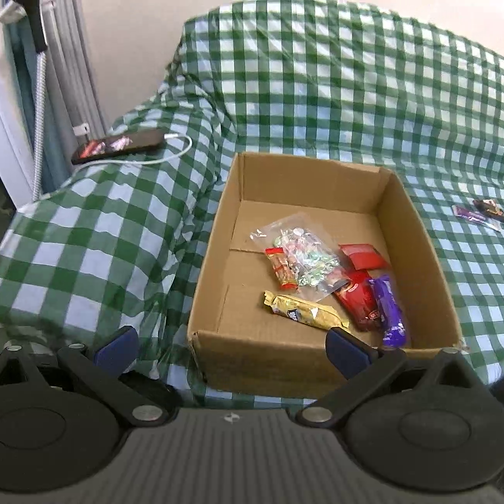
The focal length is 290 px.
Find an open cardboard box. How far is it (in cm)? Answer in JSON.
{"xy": [213, 251], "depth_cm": 32.5}
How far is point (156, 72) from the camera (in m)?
0.78
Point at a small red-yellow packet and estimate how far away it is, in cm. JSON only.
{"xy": [282, 267], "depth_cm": 38.3}
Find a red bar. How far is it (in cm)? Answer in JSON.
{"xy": [358, 301], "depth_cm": 36.0}
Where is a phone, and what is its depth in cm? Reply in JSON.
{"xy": [118, 145], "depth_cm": 41.2}
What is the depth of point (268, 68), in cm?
57.8
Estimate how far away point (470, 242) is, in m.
0.46
